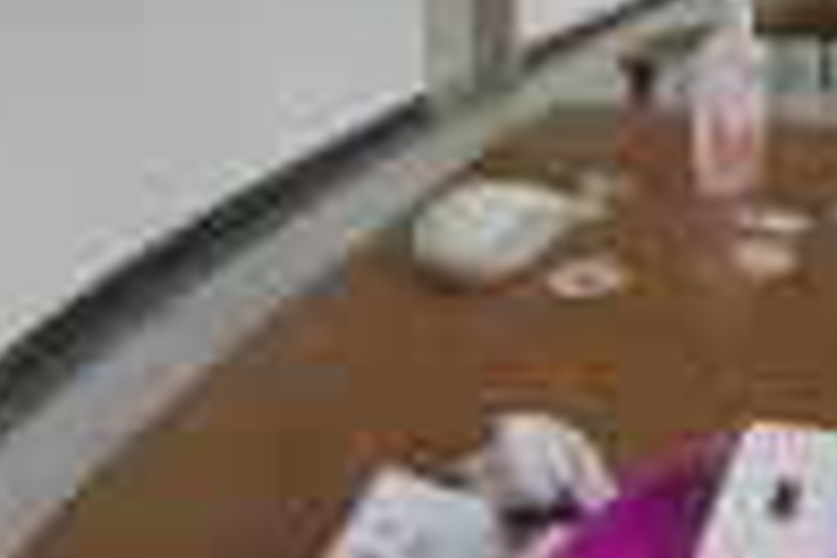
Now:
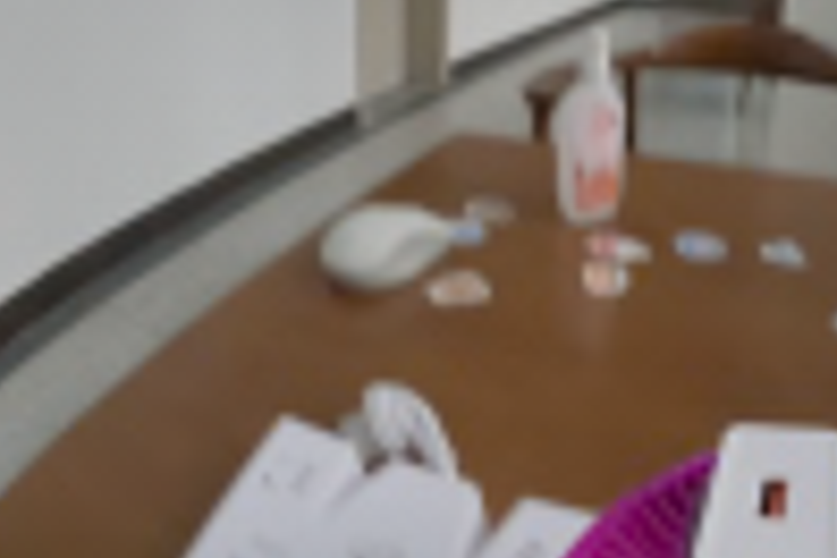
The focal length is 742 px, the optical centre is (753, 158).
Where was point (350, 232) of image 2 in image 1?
[448, 215]
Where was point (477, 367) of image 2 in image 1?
[627, 372]
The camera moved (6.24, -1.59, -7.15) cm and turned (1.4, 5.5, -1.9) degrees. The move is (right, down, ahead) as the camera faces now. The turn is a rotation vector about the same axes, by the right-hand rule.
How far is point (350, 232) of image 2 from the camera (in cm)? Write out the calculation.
Match in image 1: (448, 215)
Lens distortion: too large to triangulate
Depth ~ 42.2 cm
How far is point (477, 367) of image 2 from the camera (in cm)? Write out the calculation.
Match in image 1: (627, 372)
Lens distortion: too large to triangulate
Depth ~ 37.0 cm
